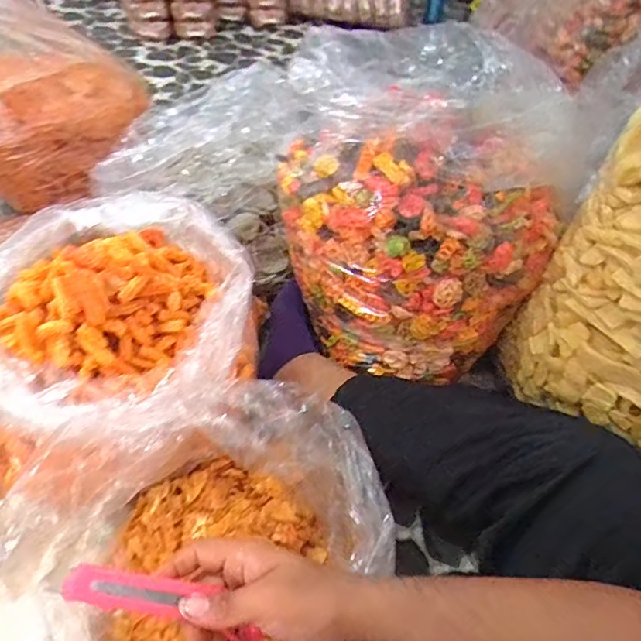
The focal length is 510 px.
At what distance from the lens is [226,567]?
14.74 inches

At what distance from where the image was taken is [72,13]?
5.817 feet

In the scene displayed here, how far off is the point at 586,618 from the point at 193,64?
1702mm

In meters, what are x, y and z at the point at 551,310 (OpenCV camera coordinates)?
(0.290, -0.013, 0.643)

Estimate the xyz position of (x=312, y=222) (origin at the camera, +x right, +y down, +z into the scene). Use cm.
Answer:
(-1.1, -12.7, 66.4)

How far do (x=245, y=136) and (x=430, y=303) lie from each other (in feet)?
1.565

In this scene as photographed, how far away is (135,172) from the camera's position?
83.3 centimetres

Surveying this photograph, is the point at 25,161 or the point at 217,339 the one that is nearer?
the point at 217,339

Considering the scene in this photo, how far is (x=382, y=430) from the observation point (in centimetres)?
68.9

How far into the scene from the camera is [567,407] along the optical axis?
2.148 ft

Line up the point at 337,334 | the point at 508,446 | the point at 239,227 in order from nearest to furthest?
the point at 508,446 → the point at 337,334 → the point at 239,227

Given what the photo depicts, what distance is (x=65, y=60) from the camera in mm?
844

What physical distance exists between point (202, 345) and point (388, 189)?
28.0 cm

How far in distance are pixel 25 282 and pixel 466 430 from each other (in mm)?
550

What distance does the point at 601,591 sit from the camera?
15.04 inches

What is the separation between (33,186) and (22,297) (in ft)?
1.505

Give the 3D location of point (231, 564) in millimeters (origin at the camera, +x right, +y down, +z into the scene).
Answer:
(-65, 177, 372)

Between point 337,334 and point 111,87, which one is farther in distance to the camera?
point 111,87

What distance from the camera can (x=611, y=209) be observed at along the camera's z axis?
534mm

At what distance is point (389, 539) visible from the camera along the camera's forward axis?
1.705 feet

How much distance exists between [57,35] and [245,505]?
2.592 ft

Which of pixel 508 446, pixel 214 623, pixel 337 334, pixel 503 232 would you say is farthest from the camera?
pixel 337 334

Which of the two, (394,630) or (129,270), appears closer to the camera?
(394,630)
